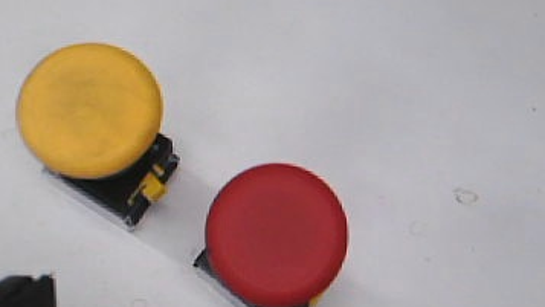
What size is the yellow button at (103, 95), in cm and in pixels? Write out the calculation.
Physical size ≈ 3.7 cm
Opposite edges: (40, 159), (138, 61)
Size in the image = √((138 − 40)² + (159 − 61)²) = 139 px
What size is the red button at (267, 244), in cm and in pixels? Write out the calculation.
Physical size ≈ 3.8 cm
Opposite edges: (227, 285), (327, 185)
Size in the image = √((327 − 227)² + (285 − 185)²) = 141 px
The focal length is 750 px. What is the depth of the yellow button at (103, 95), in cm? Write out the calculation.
Depth = focal length × physical size / size in the image = 750 × 3.7 / 139 = 20.0 cm
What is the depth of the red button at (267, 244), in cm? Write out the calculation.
Depth = focal length × physical size / size in the image = 750 × 3.8 / 141 = 20.2 cm
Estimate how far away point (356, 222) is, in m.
0.28
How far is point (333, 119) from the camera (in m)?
0.29
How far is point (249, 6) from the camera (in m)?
0.30
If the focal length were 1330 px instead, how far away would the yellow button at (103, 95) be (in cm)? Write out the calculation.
Depth = focal length × physical size / size in the image = 1330 × 3.7 / 139 = 35.4 cm
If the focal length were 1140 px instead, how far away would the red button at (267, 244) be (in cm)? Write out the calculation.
Depth = focal length × physical size / size in the image = 1140 × 3.8 / 141 = 30.7 cm
